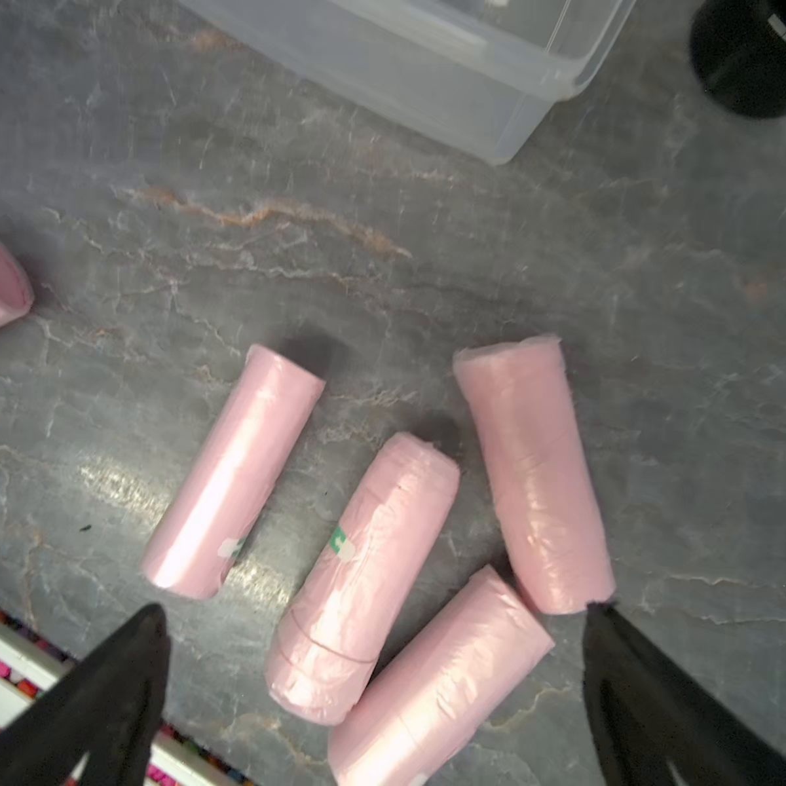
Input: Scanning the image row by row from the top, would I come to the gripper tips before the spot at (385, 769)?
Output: yes
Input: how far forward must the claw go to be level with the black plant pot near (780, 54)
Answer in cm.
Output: roughly 23.0 centimetres
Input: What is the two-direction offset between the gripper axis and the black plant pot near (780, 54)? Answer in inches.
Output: right 8.8 inches / up 5.2 inches
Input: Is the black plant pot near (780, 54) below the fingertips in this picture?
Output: no
